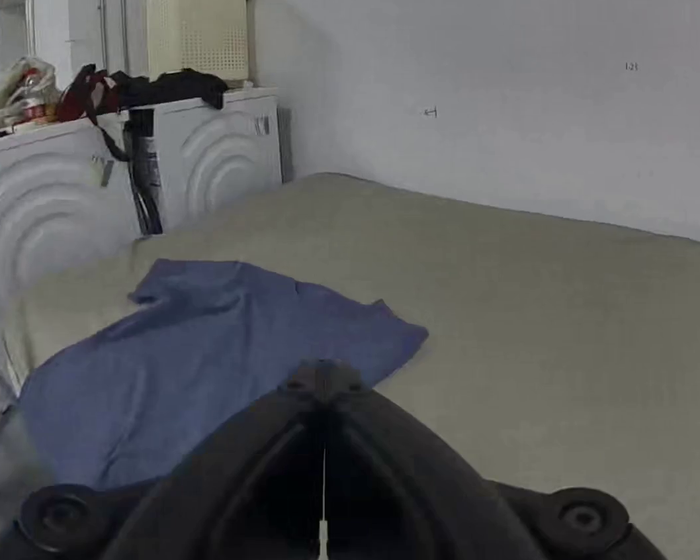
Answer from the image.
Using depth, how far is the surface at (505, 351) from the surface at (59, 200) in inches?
40.7in.
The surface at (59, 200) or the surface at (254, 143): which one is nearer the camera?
The surface at (59, 200).
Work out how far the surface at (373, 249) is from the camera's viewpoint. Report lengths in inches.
33.2in.
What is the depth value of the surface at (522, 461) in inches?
14.9in.
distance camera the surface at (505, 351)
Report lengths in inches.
21.1in.
